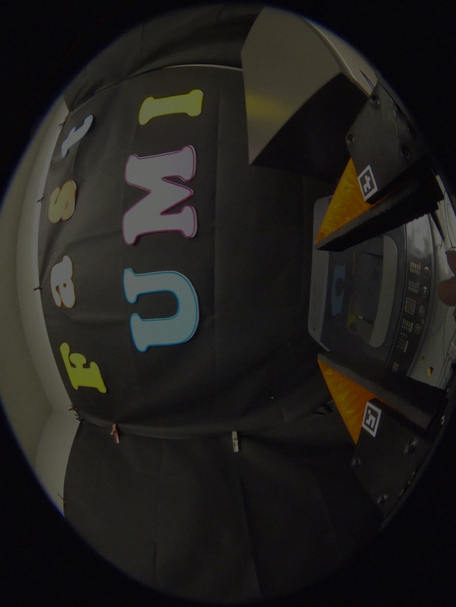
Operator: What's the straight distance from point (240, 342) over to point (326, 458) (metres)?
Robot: 0.356 meters.
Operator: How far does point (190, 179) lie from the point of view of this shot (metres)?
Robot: 0.279 meters.
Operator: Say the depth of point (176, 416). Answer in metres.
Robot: 0.400 meters.
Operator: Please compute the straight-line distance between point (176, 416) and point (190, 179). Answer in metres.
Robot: 0.462 meters.
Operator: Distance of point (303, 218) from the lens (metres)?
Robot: 0.317 meters.
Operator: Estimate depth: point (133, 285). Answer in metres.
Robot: 0.317 meters.
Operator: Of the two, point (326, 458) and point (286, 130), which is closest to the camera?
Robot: Point (286, 130).
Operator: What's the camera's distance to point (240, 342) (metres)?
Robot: 0.367 meters.
